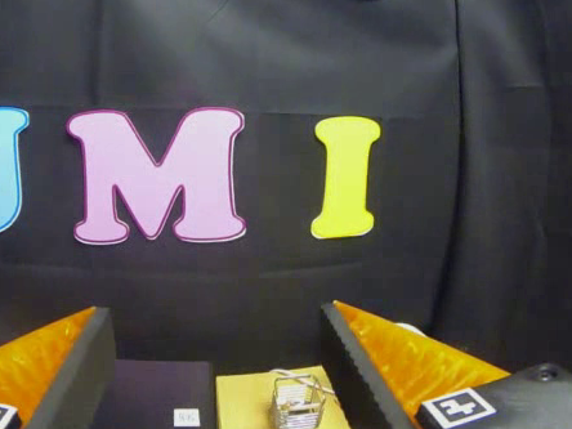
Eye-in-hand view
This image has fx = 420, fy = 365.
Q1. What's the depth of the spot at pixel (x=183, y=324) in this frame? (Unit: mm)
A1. 868 mm.

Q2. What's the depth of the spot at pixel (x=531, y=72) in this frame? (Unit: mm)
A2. 863 mm.

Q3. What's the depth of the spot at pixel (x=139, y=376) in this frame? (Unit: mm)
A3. 499 mm.

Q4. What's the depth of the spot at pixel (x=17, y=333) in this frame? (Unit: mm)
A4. 764 mm.

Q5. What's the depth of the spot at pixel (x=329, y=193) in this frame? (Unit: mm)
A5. 921 mm.

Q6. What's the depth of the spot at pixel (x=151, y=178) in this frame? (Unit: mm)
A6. 793 mm.

